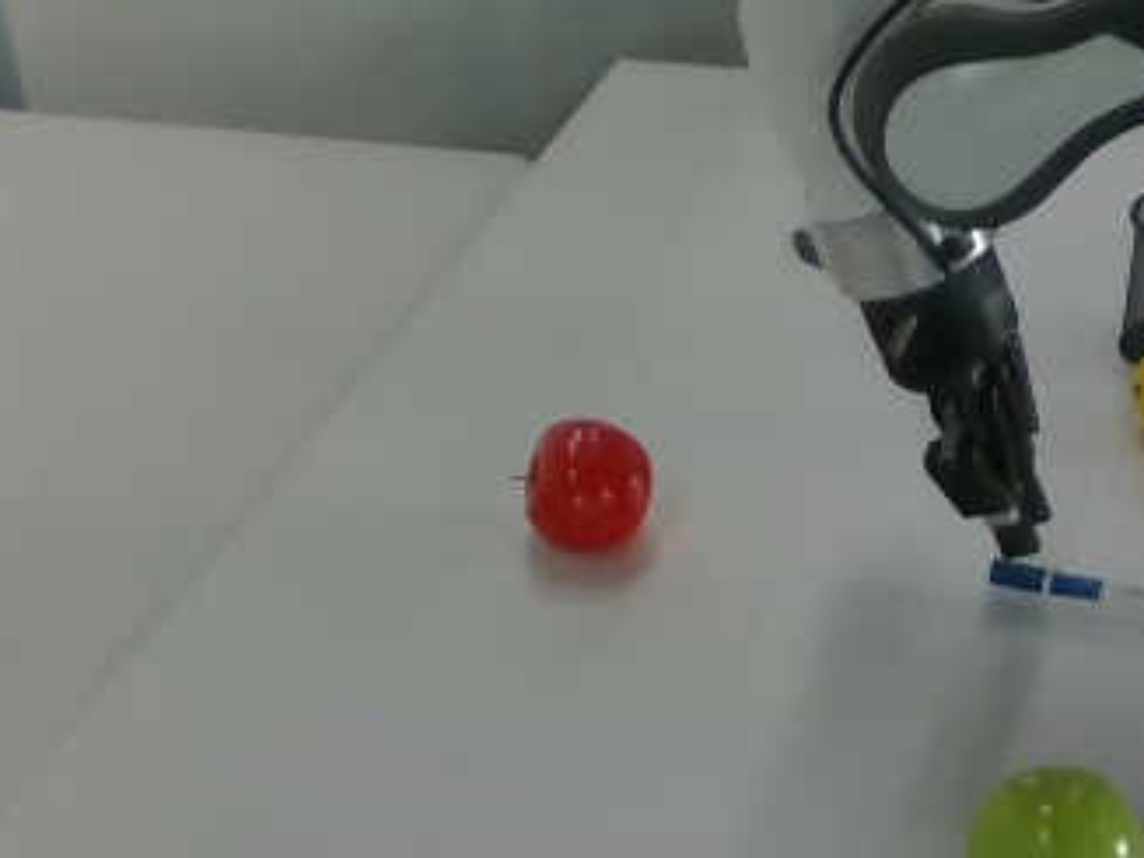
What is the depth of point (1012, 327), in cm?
111.4
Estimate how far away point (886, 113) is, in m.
0.942
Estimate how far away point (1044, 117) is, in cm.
91.6
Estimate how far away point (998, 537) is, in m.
1.172
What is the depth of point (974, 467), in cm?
110.7
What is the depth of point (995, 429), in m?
1.138
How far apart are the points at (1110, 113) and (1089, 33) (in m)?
0.036
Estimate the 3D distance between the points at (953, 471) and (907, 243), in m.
0.124
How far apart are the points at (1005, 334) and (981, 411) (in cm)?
4.4
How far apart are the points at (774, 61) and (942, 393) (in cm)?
19.8
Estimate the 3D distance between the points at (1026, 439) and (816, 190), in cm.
20.3
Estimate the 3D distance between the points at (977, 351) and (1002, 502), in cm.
8.4
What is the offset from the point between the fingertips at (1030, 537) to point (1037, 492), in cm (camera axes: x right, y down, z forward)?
0.3, -2.5, -0.3
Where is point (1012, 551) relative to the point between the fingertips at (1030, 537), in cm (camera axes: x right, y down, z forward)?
-1.6, 0.9, -2.4
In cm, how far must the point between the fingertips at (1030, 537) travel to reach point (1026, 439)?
5.6
